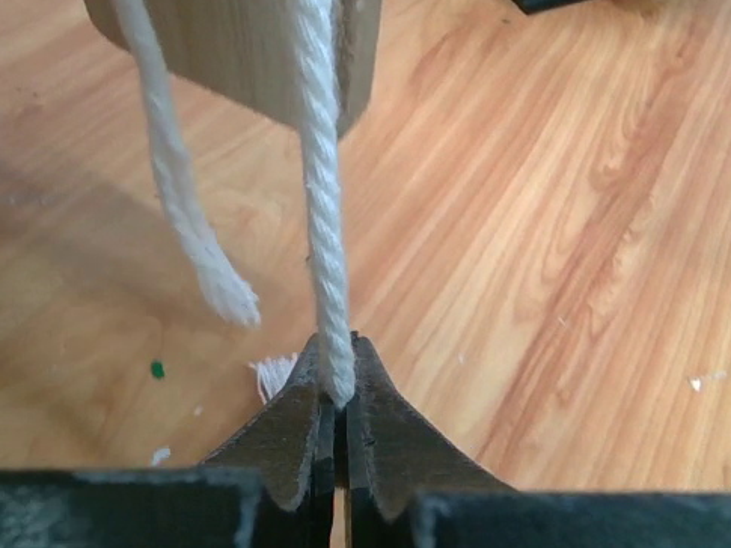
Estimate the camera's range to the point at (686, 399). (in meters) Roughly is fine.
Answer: 0.21 m.
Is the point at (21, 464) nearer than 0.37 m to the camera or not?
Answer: Yes.
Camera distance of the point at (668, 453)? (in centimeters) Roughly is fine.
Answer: 19 cm.
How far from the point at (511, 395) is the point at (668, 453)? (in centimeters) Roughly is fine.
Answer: 5 cm.
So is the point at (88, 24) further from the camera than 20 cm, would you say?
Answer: Yes.
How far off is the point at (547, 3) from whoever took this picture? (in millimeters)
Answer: 322 mm.
